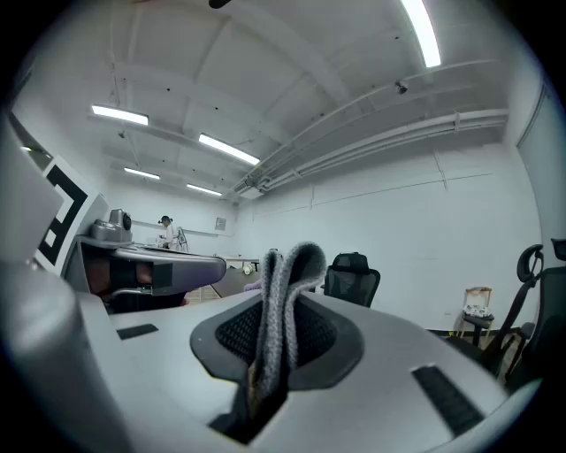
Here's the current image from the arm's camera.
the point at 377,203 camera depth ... 188.3cm
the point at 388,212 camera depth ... 172.9cm
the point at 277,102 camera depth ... 193.8cm
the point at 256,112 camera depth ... 214.8cm
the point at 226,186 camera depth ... 471.9cm
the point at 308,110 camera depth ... 208.0cm
